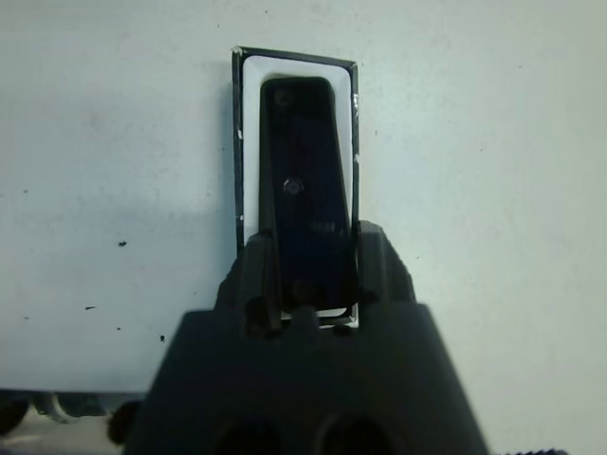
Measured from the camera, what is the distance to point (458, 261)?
0.154 m

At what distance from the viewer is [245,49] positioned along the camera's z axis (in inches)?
4.11

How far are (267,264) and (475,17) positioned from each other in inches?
6.75

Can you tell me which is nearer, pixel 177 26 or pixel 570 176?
pixel 177 26

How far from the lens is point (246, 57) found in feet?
0.343

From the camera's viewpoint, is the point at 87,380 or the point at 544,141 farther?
the point at 544,141

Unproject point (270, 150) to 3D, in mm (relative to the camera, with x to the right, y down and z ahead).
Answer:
(-15, -33, 100)

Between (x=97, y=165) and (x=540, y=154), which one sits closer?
(x=97, y=165)

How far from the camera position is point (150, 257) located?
12.0cm

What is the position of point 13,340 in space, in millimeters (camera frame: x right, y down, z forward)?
(-122, 40, 111)

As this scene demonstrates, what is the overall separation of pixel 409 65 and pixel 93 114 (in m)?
0.144

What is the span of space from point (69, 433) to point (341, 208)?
150mm

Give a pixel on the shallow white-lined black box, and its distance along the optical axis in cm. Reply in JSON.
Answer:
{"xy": [297, 63], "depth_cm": 10.7}

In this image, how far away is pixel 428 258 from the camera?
0.149 metres

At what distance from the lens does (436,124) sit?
0.145 meters

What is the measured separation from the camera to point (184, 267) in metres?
0.124

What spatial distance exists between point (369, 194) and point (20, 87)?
0.152 metres

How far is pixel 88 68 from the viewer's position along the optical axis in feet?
0.362
